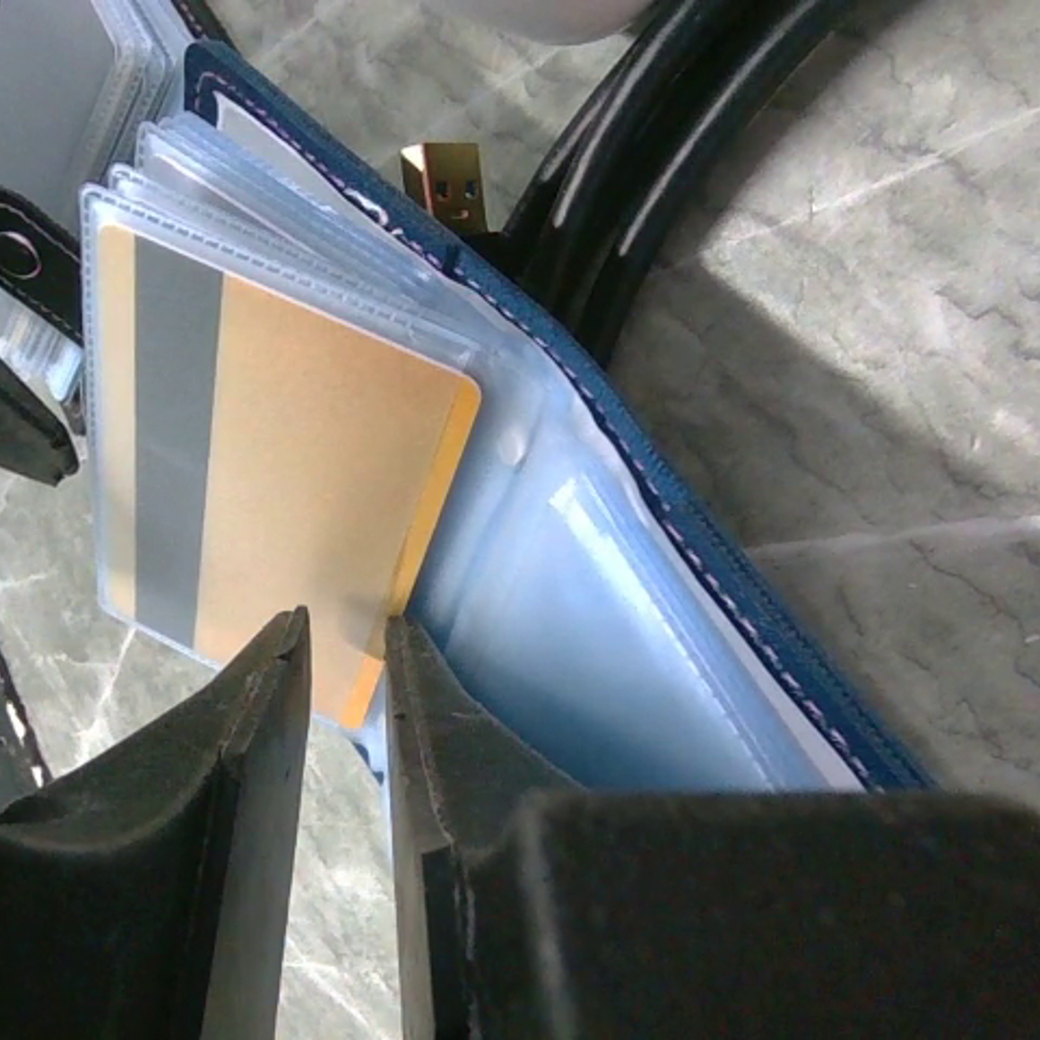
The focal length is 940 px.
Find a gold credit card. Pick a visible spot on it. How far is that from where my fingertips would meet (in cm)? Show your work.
Where the fingertips would meet: at (344, 634), depth ≈ 14.9 cm
Gold credit card: at (284, 427), depth ≈ 12.9 cm
Ahead = object depth − fingertip depth = 12.9 − 14.9 = -2.0 cm
Right of the fingertips ≈ -0.7 cm
Down from the fingertips ≈ -3.1 cm
Distance = √(ahead² + right² + down²) = √((-2.0)² + (-0.7)² + (-3.1)²) = 3.8 cm
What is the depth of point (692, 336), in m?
0.123
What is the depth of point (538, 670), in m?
0.117
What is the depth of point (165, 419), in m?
0.138
